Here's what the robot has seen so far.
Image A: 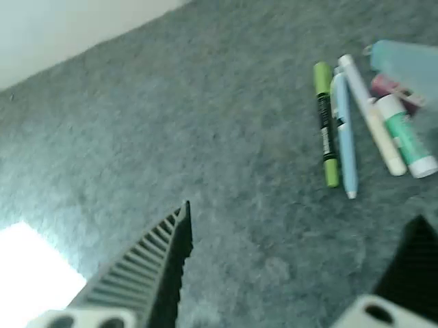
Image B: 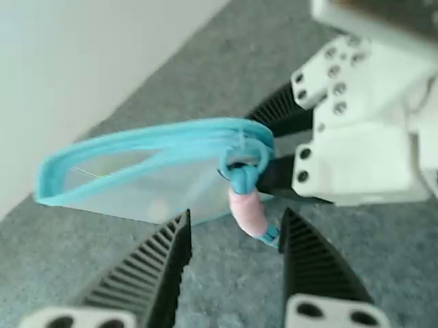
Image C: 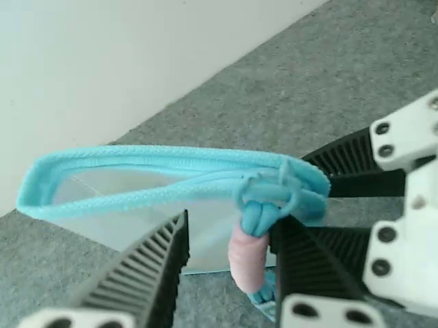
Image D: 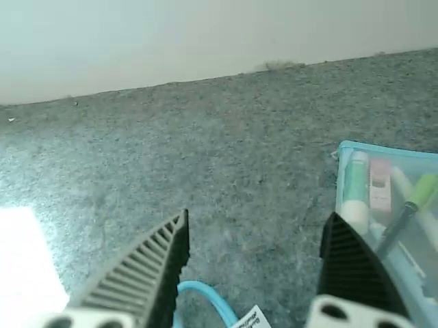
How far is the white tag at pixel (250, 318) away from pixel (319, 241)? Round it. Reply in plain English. It comes to 0.08 m.
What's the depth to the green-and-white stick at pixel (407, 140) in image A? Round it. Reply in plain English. It's roughly 0.29 m from the lens.
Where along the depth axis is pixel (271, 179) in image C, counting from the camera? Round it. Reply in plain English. Looks like 0.11 m.
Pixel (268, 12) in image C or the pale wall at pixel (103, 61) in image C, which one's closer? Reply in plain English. I'd say the pale wall at pixel (103, 61) in image C.
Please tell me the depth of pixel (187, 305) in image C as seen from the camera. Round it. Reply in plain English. Close to 0.29 m.
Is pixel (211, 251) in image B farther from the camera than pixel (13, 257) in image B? No.
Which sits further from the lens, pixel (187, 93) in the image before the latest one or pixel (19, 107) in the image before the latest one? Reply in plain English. pixel (187, 93) in the image before the latest one
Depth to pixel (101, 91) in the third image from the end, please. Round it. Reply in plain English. Looks like 0.49 m.
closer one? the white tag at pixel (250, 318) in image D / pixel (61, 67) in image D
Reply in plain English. That's the white tag at pixel (250, 318) in image D.
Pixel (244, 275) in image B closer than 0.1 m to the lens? No.
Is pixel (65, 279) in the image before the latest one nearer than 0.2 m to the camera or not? No.
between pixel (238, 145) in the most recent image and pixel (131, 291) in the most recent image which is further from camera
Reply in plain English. That would be pixel (238, 145) in the most recent image.
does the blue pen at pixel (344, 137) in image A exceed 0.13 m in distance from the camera Yes.
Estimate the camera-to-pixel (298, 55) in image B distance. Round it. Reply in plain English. It's about 0.43 m away.
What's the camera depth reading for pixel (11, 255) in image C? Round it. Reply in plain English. Roughly 0.40 m.
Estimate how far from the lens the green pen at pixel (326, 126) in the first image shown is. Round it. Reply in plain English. Its depth is about 0.32 m.
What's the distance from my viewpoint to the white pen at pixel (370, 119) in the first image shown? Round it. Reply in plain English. I'd estimate 0.31 m.
